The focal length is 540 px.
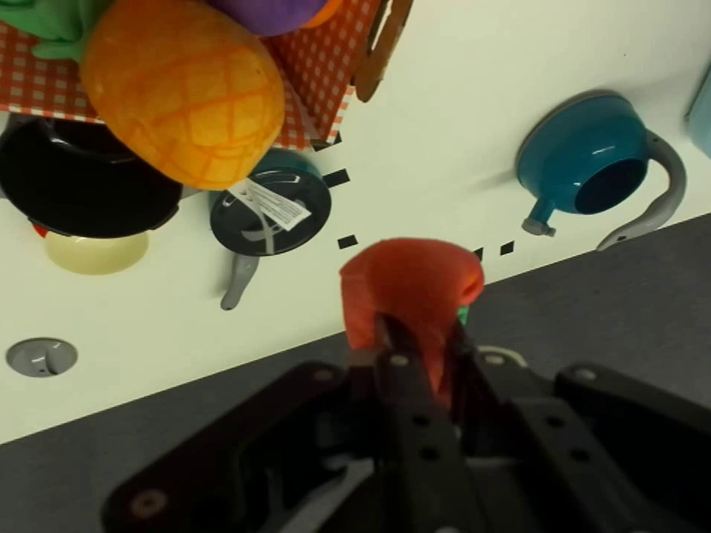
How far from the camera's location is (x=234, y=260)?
556mm

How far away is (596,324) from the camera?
43.09 inches

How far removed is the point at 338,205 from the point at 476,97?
16.5cm

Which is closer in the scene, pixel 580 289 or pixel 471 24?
pixel 471 24

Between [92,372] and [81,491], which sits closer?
[92,372]

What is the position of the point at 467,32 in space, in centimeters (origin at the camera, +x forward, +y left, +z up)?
(44.8, -8.9, 18.8)

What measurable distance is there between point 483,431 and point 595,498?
0.042 metres

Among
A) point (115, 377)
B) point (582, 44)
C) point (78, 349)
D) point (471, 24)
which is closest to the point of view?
point (471, 24)

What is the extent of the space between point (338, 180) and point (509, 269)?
1.128 ft

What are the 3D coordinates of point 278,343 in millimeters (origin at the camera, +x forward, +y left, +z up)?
(740, 107, -106)

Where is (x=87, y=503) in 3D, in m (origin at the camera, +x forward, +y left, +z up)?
(1.014, 0.521, -0.461)

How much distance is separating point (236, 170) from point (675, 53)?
0.475 m

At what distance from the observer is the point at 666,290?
1.096m

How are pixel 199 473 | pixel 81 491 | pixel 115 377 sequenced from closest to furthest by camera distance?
pixel 199 473 < pixel 115 377 < pixel 81 491

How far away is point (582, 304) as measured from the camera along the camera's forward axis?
1.117 metres

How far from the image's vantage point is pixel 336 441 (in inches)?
4.80

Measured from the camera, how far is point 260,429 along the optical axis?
0.101m

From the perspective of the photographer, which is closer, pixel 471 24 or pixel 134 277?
pixel 471 24

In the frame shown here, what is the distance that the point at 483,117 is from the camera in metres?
0.526

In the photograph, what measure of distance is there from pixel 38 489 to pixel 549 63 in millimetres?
1154

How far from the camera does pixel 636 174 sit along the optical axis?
554 mm

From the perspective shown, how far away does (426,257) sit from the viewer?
167mm

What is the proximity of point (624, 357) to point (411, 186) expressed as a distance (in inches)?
27.56
